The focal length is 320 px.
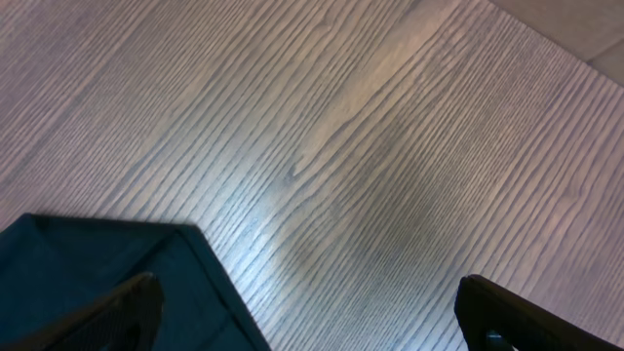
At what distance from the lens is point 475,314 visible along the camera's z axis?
8.4cm

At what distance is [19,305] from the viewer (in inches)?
10.68

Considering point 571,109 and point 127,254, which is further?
point 571,109

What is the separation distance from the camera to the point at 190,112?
0.969 feet

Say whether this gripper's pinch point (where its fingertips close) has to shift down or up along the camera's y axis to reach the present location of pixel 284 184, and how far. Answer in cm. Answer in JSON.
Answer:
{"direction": "up", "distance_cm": 2.5}

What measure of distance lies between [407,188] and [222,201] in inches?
6.61

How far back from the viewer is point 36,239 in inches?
10.93

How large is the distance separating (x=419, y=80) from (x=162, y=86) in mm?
245

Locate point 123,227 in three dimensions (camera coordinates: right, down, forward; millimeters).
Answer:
(-166, 48, 281)

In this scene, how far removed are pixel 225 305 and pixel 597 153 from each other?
371 millimetres

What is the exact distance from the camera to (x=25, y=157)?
0.943 ft

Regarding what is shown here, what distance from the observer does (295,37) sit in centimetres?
30.7

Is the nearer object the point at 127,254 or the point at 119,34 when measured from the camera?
the point at 127,254

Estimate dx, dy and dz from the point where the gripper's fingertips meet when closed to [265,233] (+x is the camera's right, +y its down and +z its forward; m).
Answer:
(-0.039, 0.018, 0.188)

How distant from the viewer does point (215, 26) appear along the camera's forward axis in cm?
30.7

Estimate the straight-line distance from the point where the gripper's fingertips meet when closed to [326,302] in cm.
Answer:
19.7

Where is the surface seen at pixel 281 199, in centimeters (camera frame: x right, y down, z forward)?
(-2.5, 2.3, 28.6)

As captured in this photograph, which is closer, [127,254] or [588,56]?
[127,254]

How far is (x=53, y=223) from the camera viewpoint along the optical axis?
28.0cm

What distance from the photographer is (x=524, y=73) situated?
306 mm

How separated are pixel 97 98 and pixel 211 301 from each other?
0.216 meters

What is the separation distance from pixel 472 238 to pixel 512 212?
0.046 m

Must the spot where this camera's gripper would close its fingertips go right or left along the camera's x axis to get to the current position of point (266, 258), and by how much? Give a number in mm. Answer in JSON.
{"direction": "left", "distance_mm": 37}

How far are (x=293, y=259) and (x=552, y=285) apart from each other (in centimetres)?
23.3

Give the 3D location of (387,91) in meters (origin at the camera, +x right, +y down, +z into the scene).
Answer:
(0.075, -0.079, 0.301)
